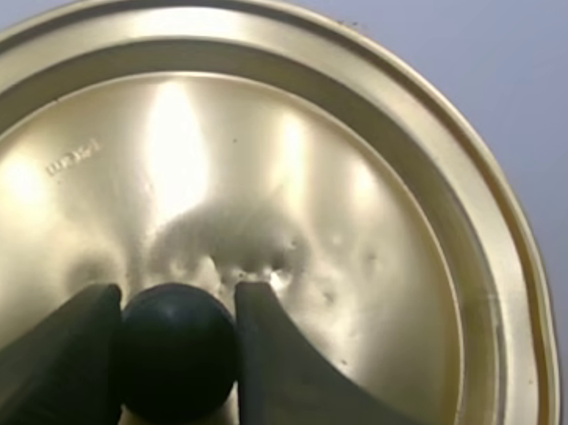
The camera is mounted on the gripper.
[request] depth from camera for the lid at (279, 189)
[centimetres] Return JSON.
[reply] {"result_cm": 14.5}
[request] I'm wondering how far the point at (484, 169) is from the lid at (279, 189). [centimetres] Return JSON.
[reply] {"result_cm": 4.8}
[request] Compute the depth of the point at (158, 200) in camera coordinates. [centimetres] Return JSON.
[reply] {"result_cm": 14.0}
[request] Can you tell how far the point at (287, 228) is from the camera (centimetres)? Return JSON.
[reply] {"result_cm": 14.5}
